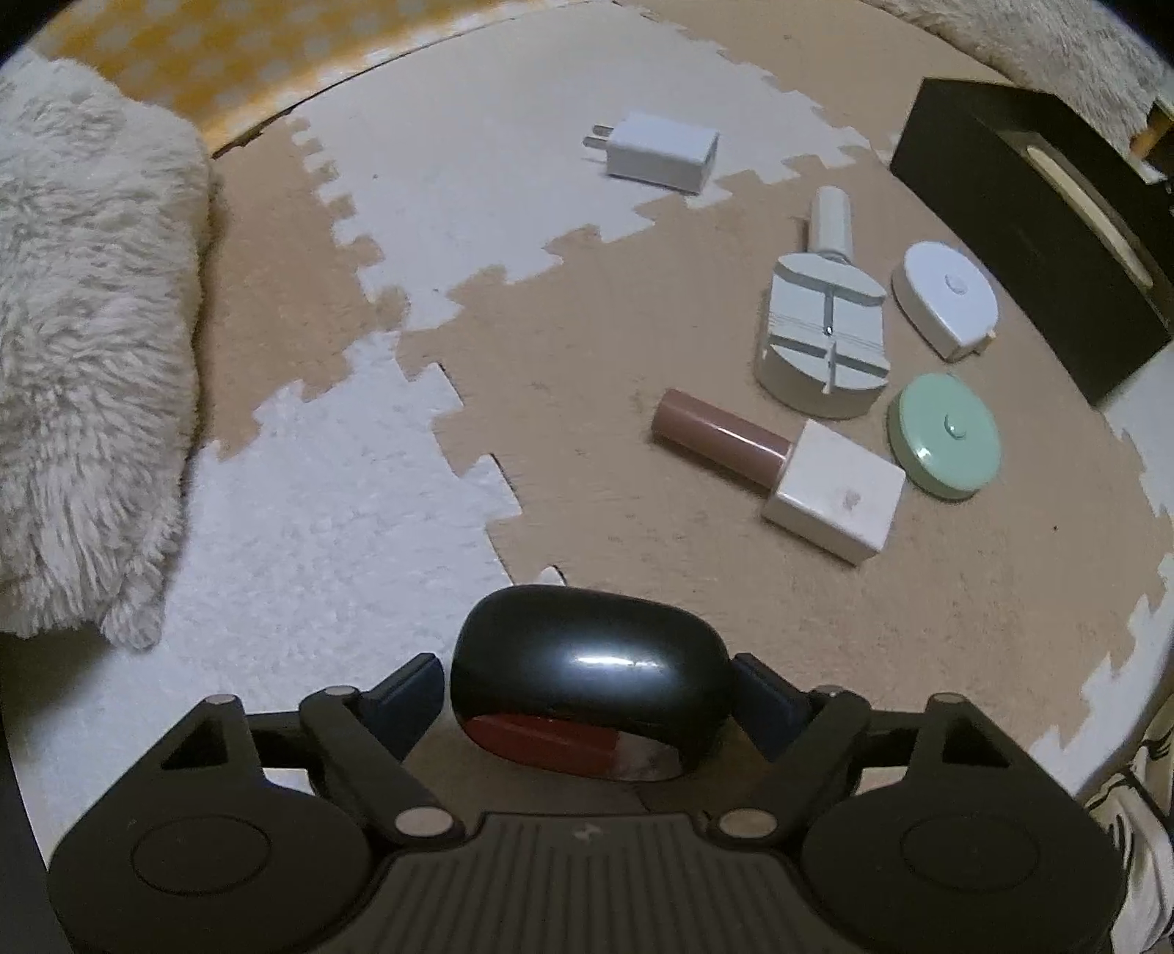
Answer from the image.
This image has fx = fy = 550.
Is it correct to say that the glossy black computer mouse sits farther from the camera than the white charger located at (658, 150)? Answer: No.
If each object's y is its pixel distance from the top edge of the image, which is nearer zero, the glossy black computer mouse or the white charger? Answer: The white charger.
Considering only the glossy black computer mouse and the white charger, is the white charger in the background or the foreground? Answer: The background.
